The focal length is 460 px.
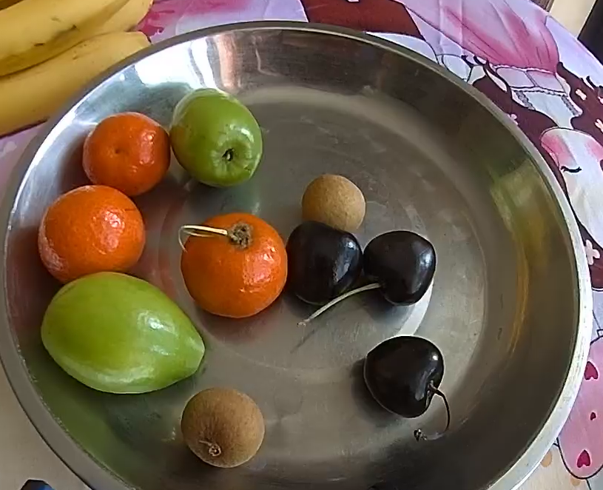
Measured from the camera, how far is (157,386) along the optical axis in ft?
0.451

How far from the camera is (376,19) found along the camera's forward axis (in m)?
0.301

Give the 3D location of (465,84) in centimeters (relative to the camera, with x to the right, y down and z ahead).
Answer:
(8.5, -8.4, 21.2)

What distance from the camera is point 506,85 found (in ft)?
0.908

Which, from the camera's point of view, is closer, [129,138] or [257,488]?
[257,488]

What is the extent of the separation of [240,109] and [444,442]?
5.93 inches

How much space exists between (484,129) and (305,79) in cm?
9.3

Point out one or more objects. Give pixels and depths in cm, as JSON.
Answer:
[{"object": "round steel bowl", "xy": [529, 195], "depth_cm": 19.3}]

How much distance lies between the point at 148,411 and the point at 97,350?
0.034 m

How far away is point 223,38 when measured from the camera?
0.706ft

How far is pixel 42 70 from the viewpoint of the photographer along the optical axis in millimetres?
208

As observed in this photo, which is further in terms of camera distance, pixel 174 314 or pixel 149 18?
pixel 149 18

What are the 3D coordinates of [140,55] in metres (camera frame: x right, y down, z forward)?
(-0.072, -0.097, 0.200)

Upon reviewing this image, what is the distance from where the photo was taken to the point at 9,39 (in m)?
0.182

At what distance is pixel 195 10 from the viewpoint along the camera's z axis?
11.26 inches

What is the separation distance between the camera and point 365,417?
0.509ft

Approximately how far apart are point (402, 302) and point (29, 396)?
135mm

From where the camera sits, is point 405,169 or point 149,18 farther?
point 149,18
